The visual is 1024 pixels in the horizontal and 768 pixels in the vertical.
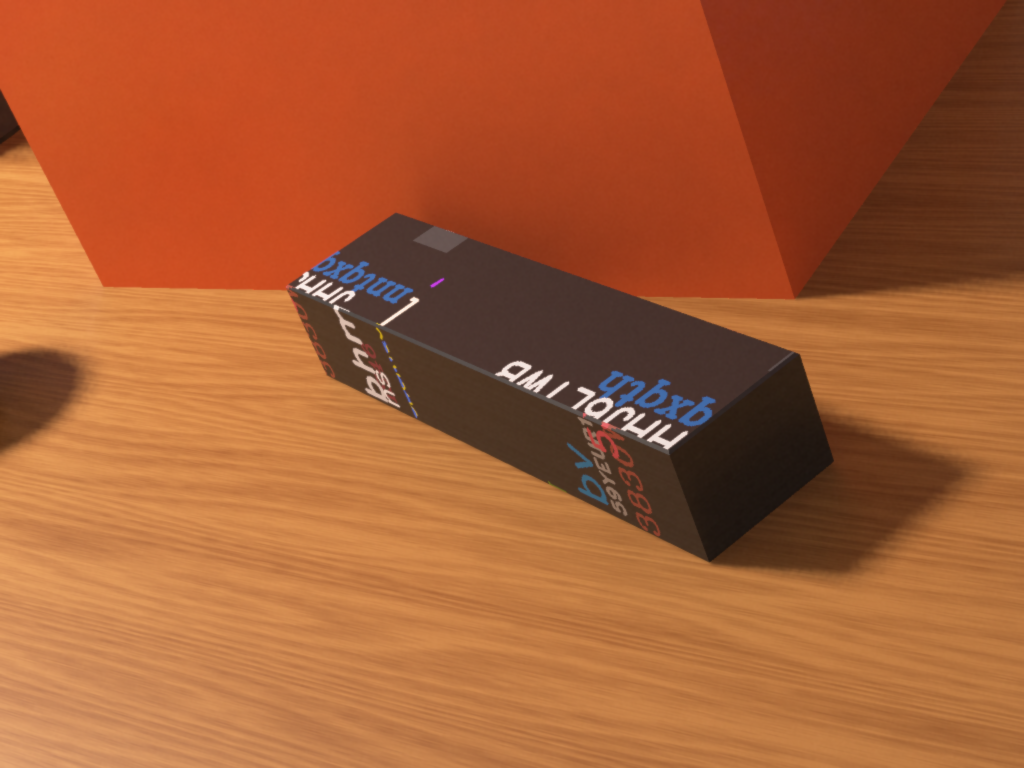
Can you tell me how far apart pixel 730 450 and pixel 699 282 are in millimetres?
123

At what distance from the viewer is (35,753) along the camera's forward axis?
559 mm

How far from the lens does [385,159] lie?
67.1 centimetres

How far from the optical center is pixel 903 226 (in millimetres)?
631

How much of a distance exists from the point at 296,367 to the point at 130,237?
0.379 feet

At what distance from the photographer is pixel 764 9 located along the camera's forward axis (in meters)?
0.60

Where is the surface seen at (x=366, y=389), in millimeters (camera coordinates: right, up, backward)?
(-46, -2, -653)

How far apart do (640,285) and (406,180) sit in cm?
8.6

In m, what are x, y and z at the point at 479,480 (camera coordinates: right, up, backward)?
(-0.009, -0.028, -0.595)

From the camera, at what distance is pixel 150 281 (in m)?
0.78

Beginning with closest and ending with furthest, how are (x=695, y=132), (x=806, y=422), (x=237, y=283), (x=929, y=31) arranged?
(x=806, y=422)
(x=695, y=132)
(x=929, y=31)
(x=237, y=283)

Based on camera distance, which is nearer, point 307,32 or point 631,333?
point 631,333

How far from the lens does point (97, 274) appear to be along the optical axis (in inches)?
31.19

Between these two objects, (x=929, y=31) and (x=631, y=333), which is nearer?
(x=631, y=333)

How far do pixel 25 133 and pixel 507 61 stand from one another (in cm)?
22.8

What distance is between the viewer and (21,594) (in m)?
0.63

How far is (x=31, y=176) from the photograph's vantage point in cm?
92.0
